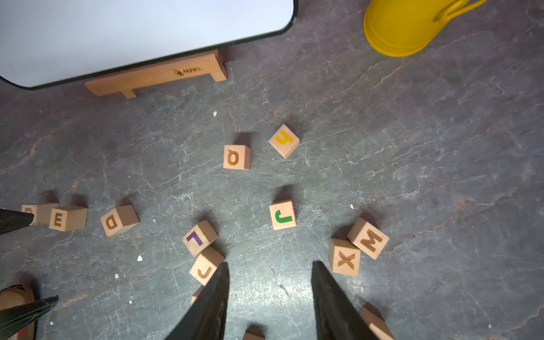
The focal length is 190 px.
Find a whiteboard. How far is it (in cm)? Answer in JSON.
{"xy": [65, 40], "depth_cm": 23.1}
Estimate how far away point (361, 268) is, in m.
0.249
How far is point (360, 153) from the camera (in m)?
0.258
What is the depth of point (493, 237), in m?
0.229
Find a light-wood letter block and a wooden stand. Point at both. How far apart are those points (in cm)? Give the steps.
Light-wood letter block: pixel (367, 237), depth ≈ 22.3 cm
Wooden stand: pixel (201, 64), depth ≈ 24.1 cm
Gap in the image plane ≈ 28.2 cm
Depth gap = 24.1 - 22.3 = 1.8 cm
Total distance = √(gap in the image plane² + depth gap²) = √(28.2² + 1.8²) = 28.3 cm
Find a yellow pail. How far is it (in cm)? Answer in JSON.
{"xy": [403, 24], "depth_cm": 21.1}
